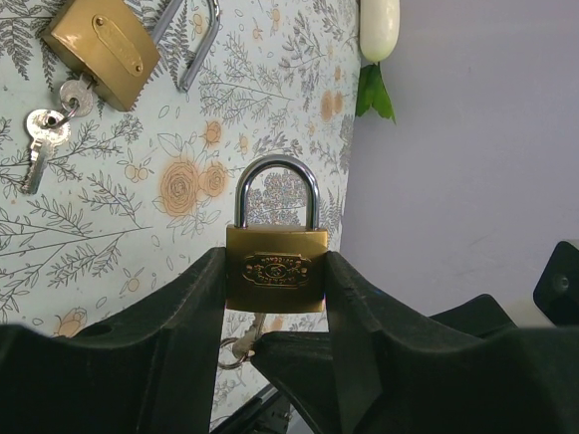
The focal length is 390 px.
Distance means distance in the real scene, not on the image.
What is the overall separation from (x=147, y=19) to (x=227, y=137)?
0.374 ft

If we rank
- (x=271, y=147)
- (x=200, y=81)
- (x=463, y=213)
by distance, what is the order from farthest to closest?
(x=463, y=213) → (x=271, y=147) → (x=200, y=81)

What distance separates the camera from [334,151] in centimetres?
55.2

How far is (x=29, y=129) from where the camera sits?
0.188 meters

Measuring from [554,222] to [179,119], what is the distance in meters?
0.505

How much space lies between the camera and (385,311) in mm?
88

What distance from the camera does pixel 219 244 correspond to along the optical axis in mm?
345

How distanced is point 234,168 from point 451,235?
380mm

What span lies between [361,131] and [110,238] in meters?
0.478

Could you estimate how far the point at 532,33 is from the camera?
1.728 ft

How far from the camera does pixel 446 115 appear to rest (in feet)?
1.894

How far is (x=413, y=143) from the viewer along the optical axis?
600mm

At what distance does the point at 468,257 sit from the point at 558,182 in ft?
0.496

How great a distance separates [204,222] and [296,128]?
0.582ft

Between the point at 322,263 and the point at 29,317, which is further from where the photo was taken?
the point at 29,317

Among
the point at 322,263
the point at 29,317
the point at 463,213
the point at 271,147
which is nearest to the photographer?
the point at 322,263

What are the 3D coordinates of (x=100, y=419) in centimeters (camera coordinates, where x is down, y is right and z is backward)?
(1.7, -1.6, -3.3)

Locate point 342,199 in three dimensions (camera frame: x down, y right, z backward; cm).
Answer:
(-2.7, 8.2, -61.0)

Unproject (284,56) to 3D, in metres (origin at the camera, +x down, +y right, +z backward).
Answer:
(-0.165, -0.005, -0.397)

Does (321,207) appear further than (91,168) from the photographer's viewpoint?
Yes

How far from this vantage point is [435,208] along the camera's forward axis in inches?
23.30

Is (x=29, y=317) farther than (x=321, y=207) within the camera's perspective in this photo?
No

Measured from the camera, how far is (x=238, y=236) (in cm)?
13.7
